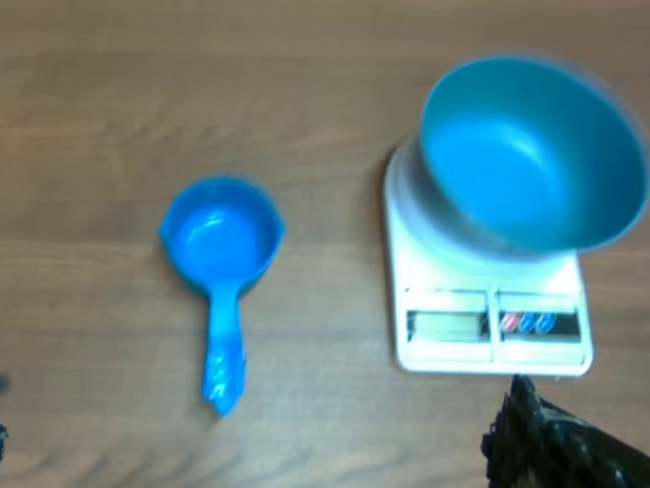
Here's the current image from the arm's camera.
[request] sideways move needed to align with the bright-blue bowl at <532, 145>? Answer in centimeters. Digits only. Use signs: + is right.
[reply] +23.4
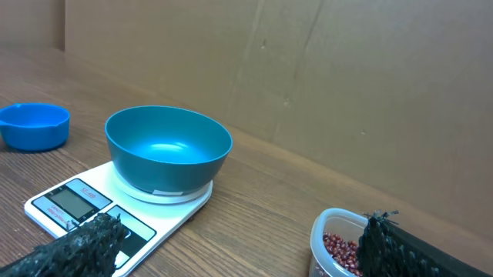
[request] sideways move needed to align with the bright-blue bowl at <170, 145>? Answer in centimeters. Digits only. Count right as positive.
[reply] -12.4
